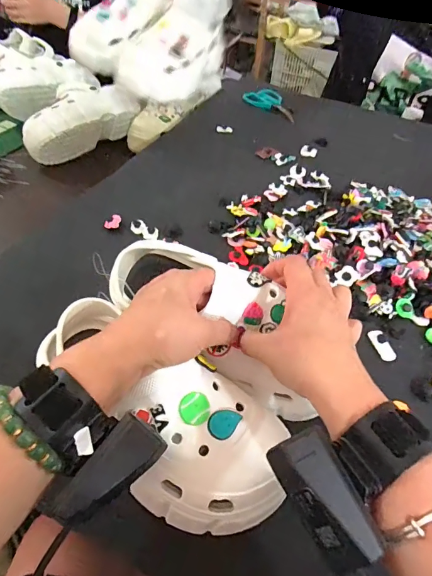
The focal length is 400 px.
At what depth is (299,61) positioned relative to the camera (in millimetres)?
2342

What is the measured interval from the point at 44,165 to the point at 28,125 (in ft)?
0.269

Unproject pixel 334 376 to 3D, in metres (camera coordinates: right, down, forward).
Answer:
(0.078, 0.058, 0.259)

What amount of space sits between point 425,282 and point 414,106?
665mm

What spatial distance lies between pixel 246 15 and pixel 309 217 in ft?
7.657

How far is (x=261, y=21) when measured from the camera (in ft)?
7.695

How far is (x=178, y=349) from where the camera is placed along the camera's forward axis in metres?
0.289

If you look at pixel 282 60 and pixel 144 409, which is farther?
pixel 282 60

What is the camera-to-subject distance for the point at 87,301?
0.357 meters

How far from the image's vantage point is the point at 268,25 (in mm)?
2360

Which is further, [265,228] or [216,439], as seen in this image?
[265,228]

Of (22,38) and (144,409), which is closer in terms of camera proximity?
(144,409)

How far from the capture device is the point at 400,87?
3.101 feet

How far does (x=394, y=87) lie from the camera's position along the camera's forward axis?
94.0 centimetres

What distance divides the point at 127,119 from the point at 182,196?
15.04 inches

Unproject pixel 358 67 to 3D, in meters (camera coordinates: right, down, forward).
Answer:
(0.347, -0.537, 0.963)

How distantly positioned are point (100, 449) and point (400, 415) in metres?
0.186

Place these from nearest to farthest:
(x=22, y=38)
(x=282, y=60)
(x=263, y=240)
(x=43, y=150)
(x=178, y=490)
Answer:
1. (x=178, y=490)
2. (x=263, y=240)
3. (x=43, y=150)
4. (x=22, y=38)
5. (x=282, y=60)

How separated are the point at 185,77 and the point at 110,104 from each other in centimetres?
24.4

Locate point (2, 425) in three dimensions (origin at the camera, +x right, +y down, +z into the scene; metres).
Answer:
(-0.122, 0.079, 0.227)

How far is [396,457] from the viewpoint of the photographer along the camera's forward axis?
216 mm

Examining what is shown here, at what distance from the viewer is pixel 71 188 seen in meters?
0.830

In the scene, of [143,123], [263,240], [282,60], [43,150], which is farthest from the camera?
[282,60]
